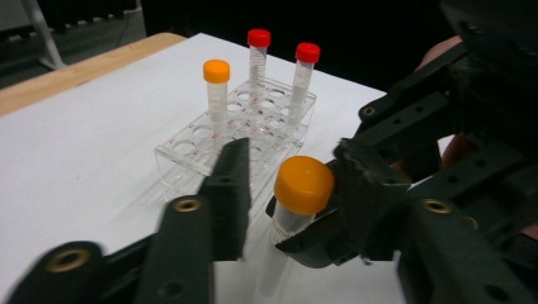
- To keep a tool well away from the orange-capped tube, on which side of the orange cap near (303, 185) should it wait, right or left in the image?
- Right
- If the orange cap near (303, 185) were spun around to face directly toward the orange-capped tube, which side of the picture would it be facing, right or left?
- Left
- With y measured downward from the top of the image, whose center has the higher y number, the orange cap near (303, 185) or the orange-capped tube?
- The orange cap
